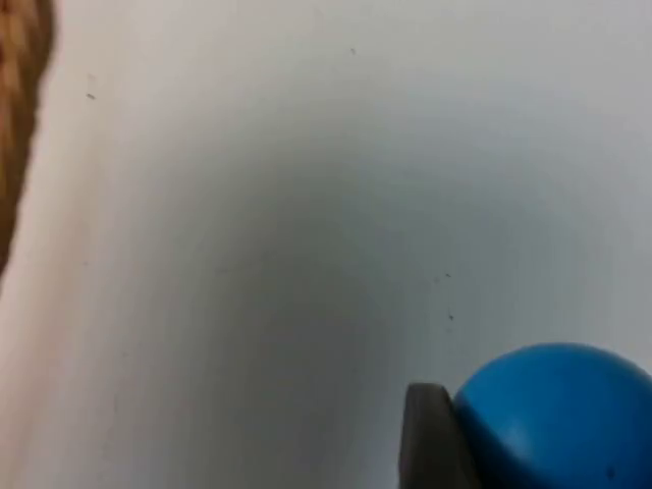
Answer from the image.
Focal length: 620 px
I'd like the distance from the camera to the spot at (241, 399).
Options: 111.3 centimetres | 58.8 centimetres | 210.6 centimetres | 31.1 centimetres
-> 31.1 centimetres
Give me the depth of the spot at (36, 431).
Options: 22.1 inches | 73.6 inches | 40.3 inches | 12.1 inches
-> 12.1 inches
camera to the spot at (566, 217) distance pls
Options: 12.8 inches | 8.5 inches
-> 12.8 inches
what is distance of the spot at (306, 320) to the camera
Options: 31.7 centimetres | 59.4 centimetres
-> 31.7 centimetres
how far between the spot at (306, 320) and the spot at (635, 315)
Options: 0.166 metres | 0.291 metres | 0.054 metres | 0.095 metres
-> 0.166 metres
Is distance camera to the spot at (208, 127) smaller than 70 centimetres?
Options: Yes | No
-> Yes
